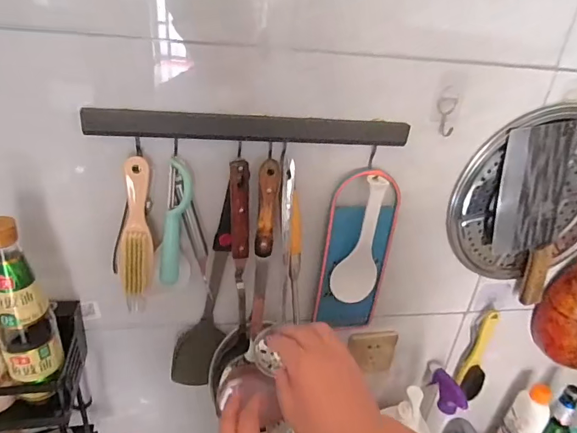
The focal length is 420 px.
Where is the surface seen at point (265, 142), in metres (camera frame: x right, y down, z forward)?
(-0.029, -0.092, 0.524)

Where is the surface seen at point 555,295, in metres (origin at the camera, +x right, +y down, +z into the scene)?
(0.448, 0.133, 0.723)

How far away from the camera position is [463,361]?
790 mm

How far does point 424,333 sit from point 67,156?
63.8 centimetres

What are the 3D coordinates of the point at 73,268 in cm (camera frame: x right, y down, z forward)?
(-29.1, 7.1, 56.0)

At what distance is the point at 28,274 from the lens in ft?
1.471

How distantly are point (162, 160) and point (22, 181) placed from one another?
165 mm

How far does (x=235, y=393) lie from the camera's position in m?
0.515

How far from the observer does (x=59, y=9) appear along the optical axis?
462mm

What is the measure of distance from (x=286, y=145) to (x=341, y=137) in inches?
3.02

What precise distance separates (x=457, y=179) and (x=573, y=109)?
0.575 ft

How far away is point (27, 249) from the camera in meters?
0.514

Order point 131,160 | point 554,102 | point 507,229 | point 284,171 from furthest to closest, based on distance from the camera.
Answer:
point 507,229
point 554,102
point 284,171
point 131,160

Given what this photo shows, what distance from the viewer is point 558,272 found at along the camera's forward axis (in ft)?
2.387

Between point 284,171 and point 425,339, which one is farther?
point 425,339

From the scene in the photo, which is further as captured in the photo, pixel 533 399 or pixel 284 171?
pixel 533 399

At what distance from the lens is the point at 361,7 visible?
0.493m

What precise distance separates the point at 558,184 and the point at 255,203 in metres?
0.446

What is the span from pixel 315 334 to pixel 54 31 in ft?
1.494

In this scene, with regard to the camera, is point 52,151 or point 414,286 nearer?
point 52,151

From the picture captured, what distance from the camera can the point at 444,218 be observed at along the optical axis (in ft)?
2.091

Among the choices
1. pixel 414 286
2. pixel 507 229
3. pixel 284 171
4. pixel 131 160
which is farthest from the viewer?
pixel 414 286

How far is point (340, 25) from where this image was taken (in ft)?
1.632
